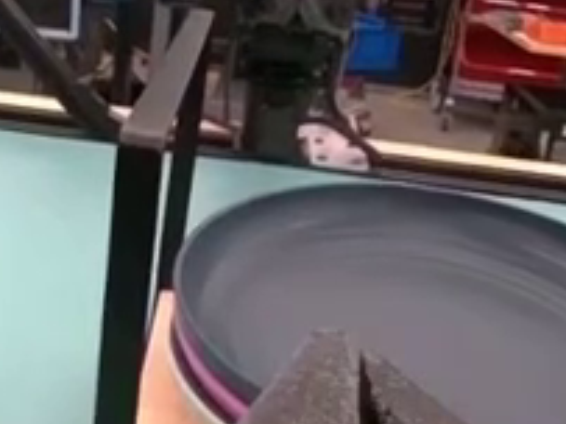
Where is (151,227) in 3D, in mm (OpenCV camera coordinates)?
(-31, 4, 209)

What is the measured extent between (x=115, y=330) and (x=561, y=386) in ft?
0.585

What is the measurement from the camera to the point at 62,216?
60.7 cm

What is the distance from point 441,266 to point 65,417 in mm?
176

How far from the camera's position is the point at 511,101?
10.289ft

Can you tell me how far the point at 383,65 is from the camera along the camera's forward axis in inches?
153.69

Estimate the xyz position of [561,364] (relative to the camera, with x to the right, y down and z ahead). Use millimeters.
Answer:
(102, 56, 335)

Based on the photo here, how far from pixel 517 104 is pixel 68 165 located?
261.5 cm

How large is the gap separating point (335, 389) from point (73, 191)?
1.925 ft

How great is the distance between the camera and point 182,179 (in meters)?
0.416

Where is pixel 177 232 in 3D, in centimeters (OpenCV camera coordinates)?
(-5.0, 1.0, 42.2)

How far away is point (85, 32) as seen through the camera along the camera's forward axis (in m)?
2.653

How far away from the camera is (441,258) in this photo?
383mm

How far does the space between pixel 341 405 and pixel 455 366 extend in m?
0.255

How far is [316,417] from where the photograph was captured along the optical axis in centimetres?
8.1

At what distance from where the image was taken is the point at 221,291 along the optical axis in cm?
32.9

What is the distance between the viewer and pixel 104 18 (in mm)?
2623
